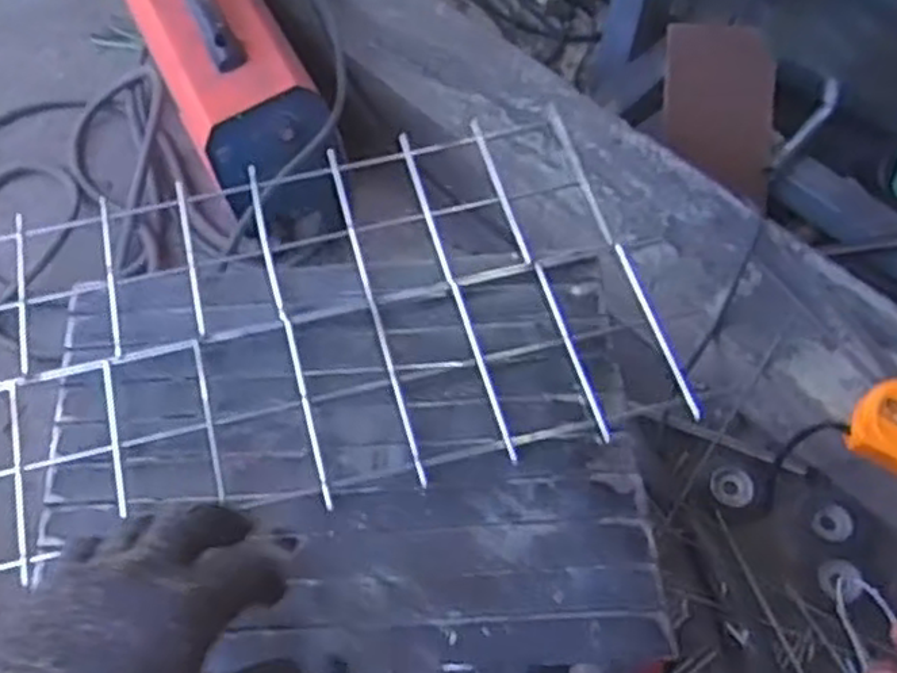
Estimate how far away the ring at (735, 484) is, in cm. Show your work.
Edges: (708, 487), (755, 487)
True size ~ 4.6 cm
Size in the image = 755 - 708 = 47 px
Focal length ~ 900 px
Distance from the camera = focal length * true size / size in the image = 900 * 4.6 / 47 = 88.1 cm
